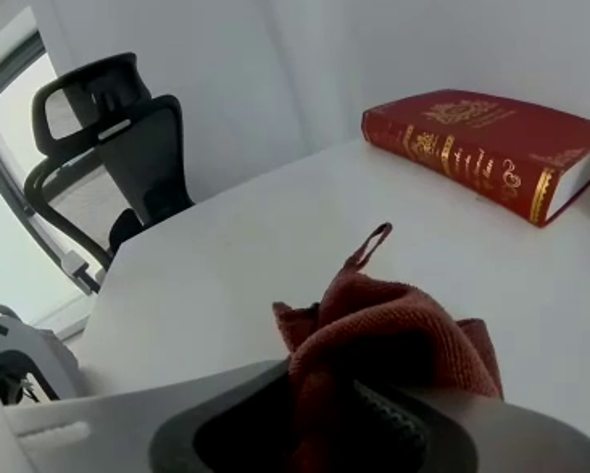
Which is at less depth: the red cloth at (384, 333) or pixel (413, 234)?
A. pixel (413, 234)
B. the red cloth at (384, 333)
Answer: B
Which is at less depth: pixel (110, 362) or pixel (232, 200)?
A. pixel (232, 200)
B. pixel (110, 362)
Answer: B
Which is at less depth: pixel (203, 192) or pixel (534, 200)?
A. pixel (203, 192)
B. pixel (534, 200)
Answer: B
What distance is pixel (141, 284) from the camera at?
A. 17.0 centimeters
B. 25.9 centimeters
Answer: B
How far does the camera sit from pixel (498, 91)?
A. 15.1 centimeters
B. 24.4 centimeters
Answer: B
